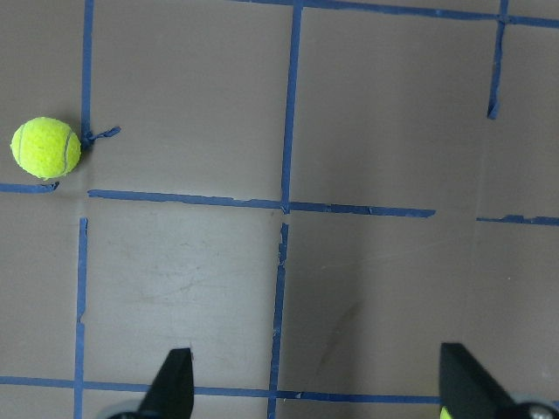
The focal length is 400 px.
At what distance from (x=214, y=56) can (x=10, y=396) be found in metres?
0.49

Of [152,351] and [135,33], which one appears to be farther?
[152,351]

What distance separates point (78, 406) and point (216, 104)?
412 mm

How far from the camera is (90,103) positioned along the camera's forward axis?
47.2 centimetres

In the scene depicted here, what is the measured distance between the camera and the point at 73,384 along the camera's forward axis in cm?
50.1

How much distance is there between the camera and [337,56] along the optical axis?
477 millimetres

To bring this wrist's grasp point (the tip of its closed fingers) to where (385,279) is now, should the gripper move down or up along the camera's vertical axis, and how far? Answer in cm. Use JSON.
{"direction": "down", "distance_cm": 3.0}

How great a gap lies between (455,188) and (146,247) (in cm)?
38.3

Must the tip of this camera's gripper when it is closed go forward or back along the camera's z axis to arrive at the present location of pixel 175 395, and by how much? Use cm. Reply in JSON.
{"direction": "back", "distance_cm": 3.6}

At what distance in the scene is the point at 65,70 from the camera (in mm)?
468

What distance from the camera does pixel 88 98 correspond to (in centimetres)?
47.2

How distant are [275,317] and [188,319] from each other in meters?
0.11

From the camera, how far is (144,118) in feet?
1.56

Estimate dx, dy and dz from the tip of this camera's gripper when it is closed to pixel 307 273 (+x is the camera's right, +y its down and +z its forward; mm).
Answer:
(18, 22, 337)

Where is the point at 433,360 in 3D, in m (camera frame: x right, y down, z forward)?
(0.191, 0.193, 0.512)

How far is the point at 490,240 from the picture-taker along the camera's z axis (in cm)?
50.1

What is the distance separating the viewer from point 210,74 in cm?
47.4

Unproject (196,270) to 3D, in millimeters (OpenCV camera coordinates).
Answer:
(-105, 75, 493)

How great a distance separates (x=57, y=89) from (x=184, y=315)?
30.7cm

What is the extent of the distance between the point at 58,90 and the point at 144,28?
12.3 centimetres

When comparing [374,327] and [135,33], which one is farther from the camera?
[374,327]

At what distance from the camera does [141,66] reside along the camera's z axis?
0.47 meters

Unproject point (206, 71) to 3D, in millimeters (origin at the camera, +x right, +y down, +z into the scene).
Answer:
(-90, -161, 473)

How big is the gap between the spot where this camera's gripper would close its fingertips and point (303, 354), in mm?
368
